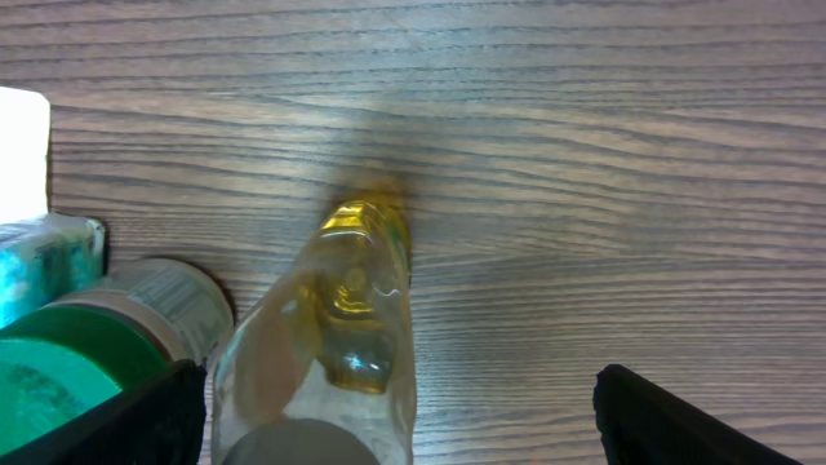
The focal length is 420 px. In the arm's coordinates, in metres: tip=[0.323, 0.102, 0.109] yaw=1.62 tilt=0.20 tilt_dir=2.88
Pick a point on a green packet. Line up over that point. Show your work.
Green packet: at (53, 243)
Spot straight below the gripper: (396, 245)
Offset right in the picture ≈ -0.143 m
Offset up in the picture ≈ 0.010 m
Picture right, in the arm's axes = (cos(yaw), sin(yaw)) = (cos(1.62), sin(1.62)) = (-0.049, 0.999)
Picture up, in the arm's axes = (-sin(yaw), cos(yaw)) = (-0.999, -0.049)
Move = offset right × picture right + offset up × picture up = -0.143 × (-0.049, 0.999) + 0.010 × (-0.999, -0.049) = (-0.003, -0.143) m
Goal = tip + move = (0.323, 0.102) + (-0.003, -0.143) = (0.320, -0.041) m
Distance to move = √((-0.003)² + (-0.143)²) = 0.143 m
Lined up before moving (within 0.02 m)? 0.143 ≥ 0.02, so no
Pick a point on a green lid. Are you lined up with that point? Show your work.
Green lid: at (79, 357)
Spot straight below the gripper: (396, 245)
Offset right in the picture ≈ -0.099 m
Offset up in the picture ≈ -0.011 m
Picture right, in the arm's axes = (cos(yaw), sin(yaw)) = (cos(1.62), sin(1.62)) = (-0.049, 0.999)
Picture up, in the arm's axes = (-sin(yaw), cos(yaw)) = (-0.999, -0.049)
Move = offset right × picture right + offset up × picture up = -0.099 × (-0.049, 0.999) + (-0.011) × (-0.999, -0.049) = (0.016, -0.098) m
Goal = tip + move = (0.323, 0.102) + (0.016, -0.098) = (0.339, 0.004) m
Distance to move = √(0.016² + (-0.098)²) = 0.099 m
Lined up (within 0.02 m)? 0.099 ≥ 0.02, so no
